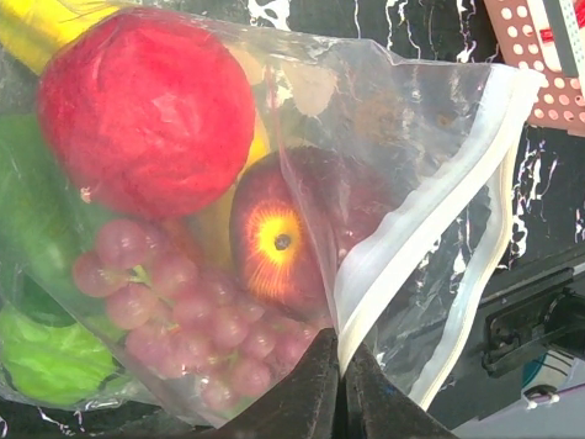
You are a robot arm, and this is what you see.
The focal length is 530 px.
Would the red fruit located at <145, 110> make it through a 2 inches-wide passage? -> No
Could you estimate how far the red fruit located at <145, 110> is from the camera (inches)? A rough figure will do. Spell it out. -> Seven inches
